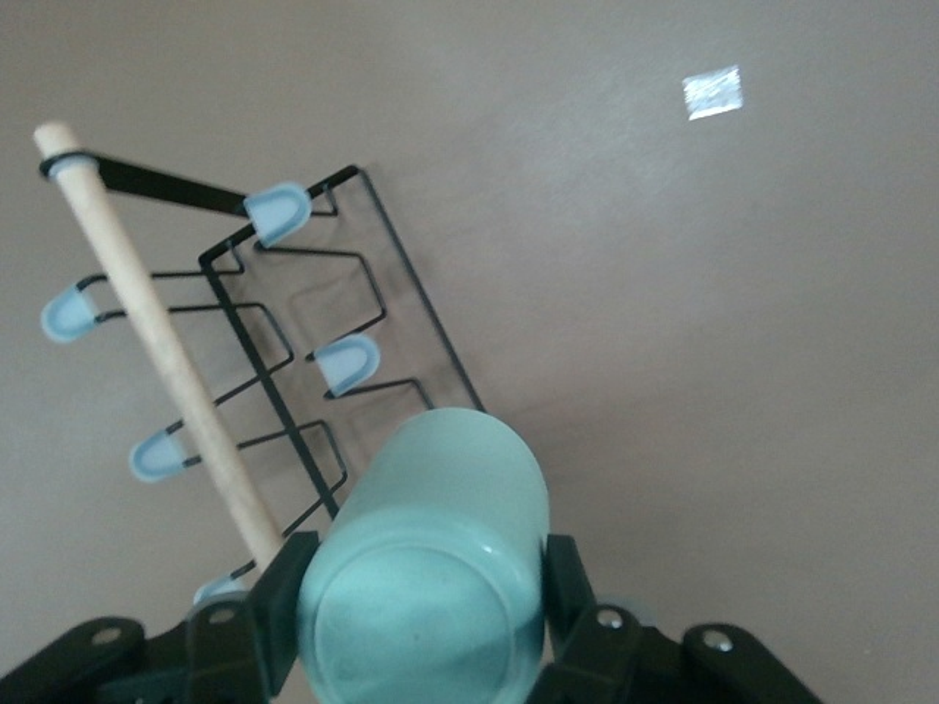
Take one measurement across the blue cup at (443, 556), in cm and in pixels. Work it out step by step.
Real span: about 5.3 cm
Opposite edges: (314, 556), (540, 556)
Span in pixels = 540 - 314 = 226 px
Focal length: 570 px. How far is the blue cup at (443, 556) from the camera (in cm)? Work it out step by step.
Distance from the camera = focal length * real span / span in pixels = 570 * 5.3 / 226 = 13.4 cm
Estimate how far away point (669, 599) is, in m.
0.37
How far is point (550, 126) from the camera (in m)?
0.35
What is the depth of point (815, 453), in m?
0.35
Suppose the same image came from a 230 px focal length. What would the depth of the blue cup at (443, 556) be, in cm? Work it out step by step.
Distance from the camera = focal length * real span / span in pixels = 230 * 5.3 / 226 = 5.4 cm
